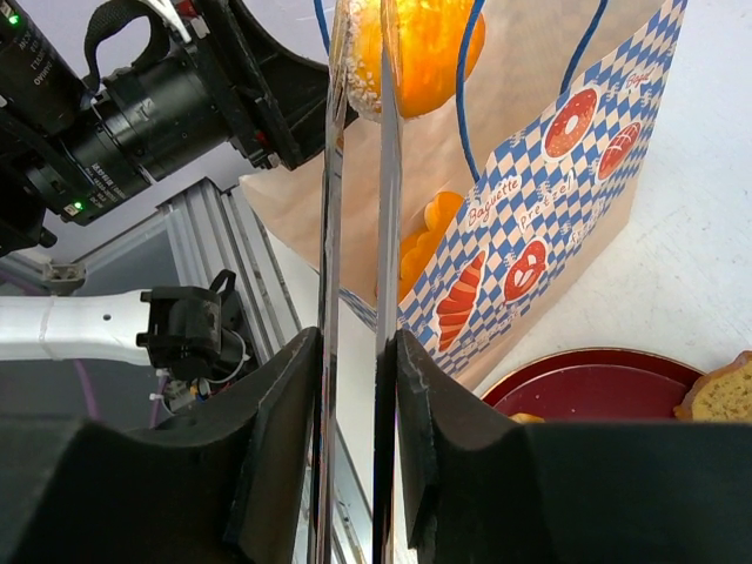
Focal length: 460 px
- Which side of the speckled tan bread slice at pixel [719, 396] is the glossy round orange toy roll at pixel [431, 24] not on, right or left?
- right
- Should I tell a person facing the camera to turn to their left from the glossy round orange toy roll at pixel [431, 24] to find the speckled tan bread slice at pixel [719, 396]?
- yes
- If an ultrasonic sensor beside the lens pinged both, which echo would return last: the speckled tan bread slice at pixel [719, 396] or the glossy round orange toy roll at pixel [431, 24]?
- the speckled tan bread slice
- With equal real widths, which would appear wider in the image: the glossy round orange toy roll at pixel [431, 24] or the speckled tan bread slice at pixel [719, 396]?
- the glossy round orange toy roll
- If the camera had to face the round dark-red plate at pixel [591, 382] squarely, which way would it rotate, right or left?
- right
